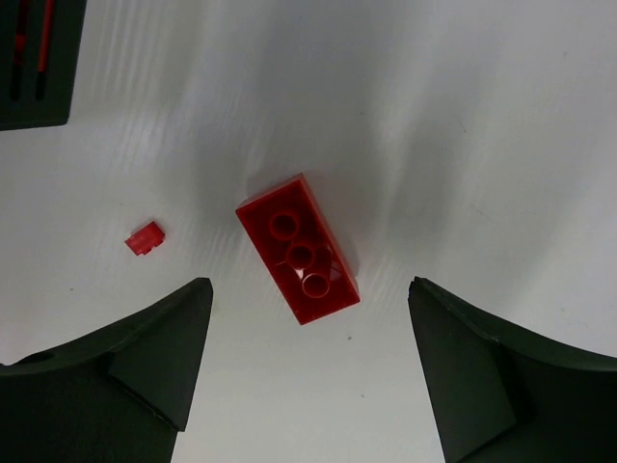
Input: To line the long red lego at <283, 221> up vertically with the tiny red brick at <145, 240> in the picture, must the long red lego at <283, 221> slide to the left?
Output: Yes
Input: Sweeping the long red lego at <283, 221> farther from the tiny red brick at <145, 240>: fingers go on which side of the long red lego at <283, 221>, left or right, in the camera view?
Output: Left
